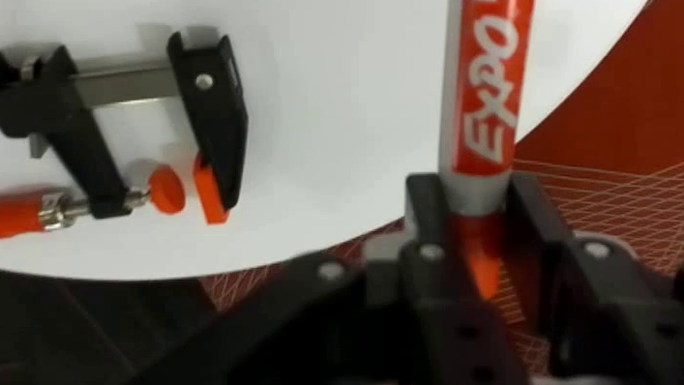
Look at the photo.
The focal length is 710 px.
Please give distance of the surface at (427,315) from the marker at (499,24). Give it in cm. -> 6.5 cm
camera to the surface at (233,331) distance pls
Give it in cm. -> 10.6 cm
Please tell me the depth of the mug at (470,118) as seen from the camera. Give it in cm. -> Mug not found
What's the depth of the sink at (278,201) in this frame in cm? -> Not in this picture
